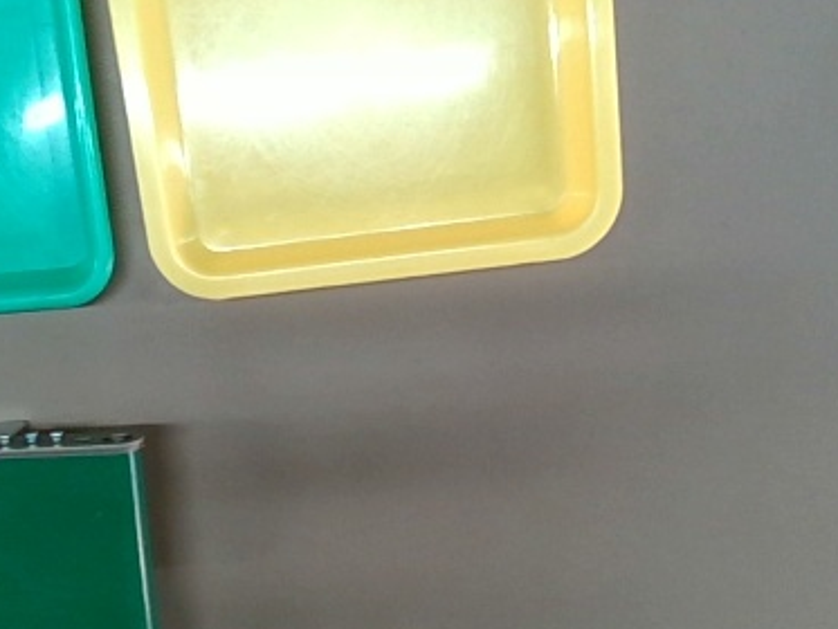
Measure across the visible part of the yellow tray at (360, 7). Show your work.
Actual size: about 26.4 cm
Edge pixels: (121, 60), (612, 33)
Size in pixels = sqrt((612 - 121)^2 + (60 - 33)^2) = 492 px
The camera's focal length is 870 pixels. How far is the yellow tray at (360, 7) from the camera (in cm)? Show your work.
Depth = focal length * actual size / size in pixels = 870 * 26.4 / 492 = 46.7 cm
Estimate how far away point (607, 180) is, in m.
0.477
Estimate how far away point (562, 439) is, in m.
0.534
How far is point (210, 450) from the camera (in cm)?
53.8
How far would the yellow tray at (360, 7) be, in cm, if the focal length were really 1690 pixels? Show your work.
Depth = focal length * actual size / size in pixels = 1690 * 26.4 / 492 = 90.7 cm
